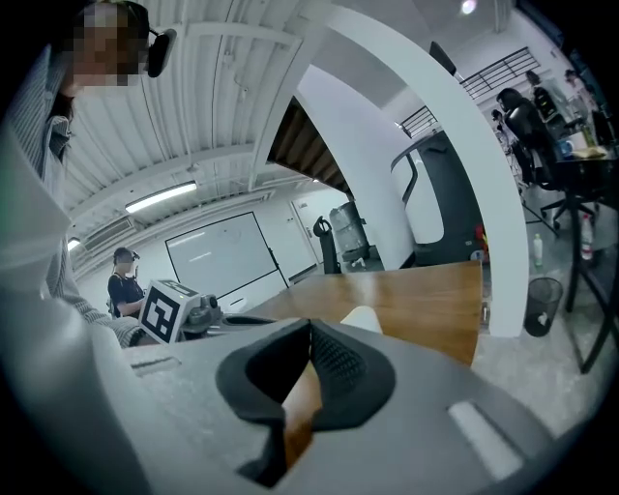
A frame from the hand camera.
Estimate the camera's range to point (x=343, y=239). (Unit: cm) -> Approximately 275.7 centimeters.
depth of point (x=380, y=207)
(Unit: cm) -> About 129.8 centimeters.
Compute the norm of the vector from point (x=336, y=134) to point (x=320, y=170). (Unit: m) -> roughly 1.677 meters
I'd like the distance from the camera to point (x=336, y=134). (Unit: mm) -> About 1272 millimeters.
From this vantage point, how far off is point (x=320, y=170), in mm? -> Maybe 2884 millimeters.
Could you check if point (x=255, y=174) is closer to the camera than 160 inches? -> yes
